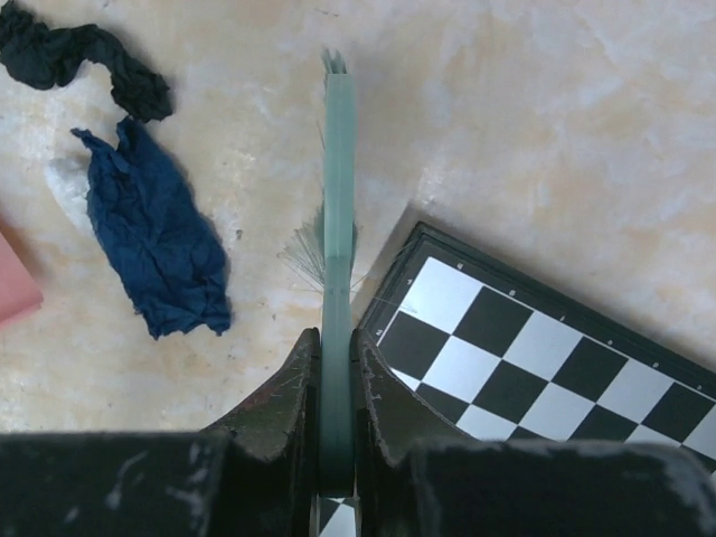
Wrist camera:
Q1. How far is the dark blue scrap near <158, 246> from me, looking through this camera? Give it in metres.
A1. It's roughly 0.273 m from the lens.

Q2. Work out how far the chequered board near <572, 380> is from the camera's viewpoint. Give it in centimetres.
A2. About 29.8 cm from the camera.

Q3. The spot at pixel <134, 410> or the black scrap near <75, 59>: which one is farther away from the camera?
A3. The spot at pixel <134, 410> is further away.

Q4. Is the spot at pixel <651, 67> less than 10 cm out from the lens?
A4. No

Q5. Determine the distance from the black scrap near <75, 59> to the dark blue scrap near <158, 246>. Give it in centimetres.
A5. approx 10.5 cm

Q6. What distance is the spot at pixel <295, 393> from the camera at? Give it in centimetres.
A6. Roughly 9.3 cm from the viewpoint.

